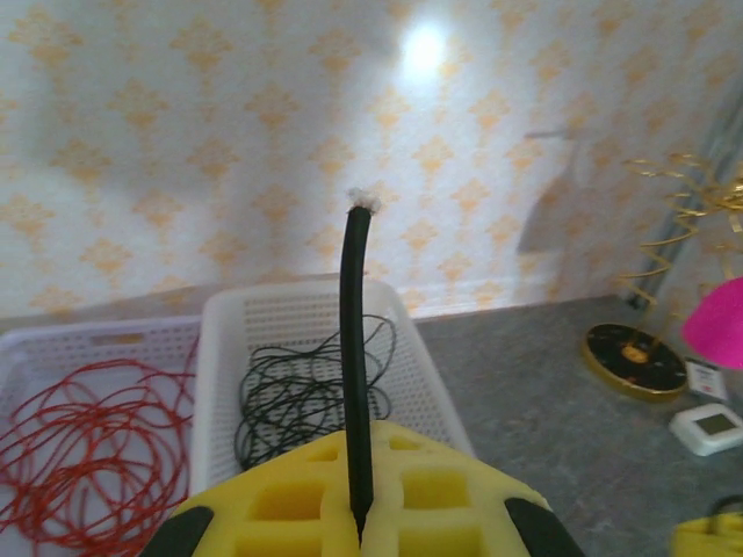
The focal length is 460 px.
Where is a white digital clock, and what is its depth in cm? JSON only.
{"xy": [708, 428], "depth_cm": 60.1}
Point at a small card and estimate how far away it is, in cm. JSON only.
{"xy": [705, 377], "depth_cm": 70.3}
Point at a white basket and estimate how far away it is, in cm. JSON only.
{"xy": [246, 319], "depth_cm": 64.2}
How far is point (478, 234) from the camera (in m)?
0.72
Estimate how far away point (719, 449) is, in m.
0.60
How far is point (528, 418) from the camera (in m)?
0.62
